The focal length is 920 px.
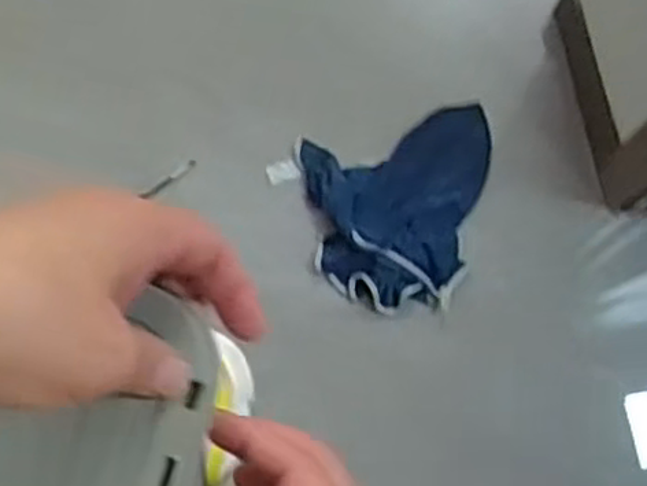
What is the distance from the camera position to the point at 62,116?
1651mm

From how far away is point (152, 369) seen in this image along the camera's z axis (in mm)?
306

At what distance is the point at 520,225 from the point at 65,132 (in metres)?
0.821

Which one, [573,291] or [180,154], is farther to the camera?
[573,291]

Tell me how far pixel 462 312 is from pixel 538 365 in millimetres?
117

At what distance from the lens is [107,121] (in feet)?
5.413

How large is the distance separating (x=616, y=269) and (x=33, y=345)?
135.9 cm

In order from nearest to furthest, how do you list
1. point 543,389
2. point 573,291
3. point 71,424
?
point 71,424
point 543,389
point 573,291

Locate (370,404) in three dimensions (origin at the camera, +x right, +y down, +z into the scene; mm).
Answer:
(63, 214, 1214)

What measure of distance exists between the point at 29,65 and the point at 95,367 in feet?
4.881

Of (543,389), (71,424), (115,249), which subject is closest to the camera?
(115,249)

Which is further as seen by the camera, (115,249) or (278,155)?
(278,155)

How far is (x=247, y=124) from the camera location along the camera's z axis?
125.4 centimetres

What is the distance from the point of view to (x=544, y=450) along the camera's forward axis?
3.853ft

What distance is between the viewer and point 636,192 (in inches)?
47.25

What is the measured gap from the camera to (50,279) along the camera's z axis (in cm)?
24.1

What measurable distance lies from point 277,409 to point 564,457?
0.380m

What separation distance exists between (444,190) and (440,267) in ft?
0.359

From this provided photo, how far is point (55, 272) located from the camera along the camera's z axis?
24.2cm

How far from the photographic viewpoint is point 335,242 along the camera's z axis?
120.7 centimetres

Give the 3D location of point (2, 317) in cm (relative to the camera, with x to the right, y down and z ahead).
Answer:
(-8.4, 1.9, 23.7)

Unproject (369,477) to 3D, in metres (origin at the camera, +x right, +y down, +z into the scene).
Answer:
(0.061, 0.309, 1.209)

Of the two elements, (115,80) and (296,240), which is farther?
(115,80)
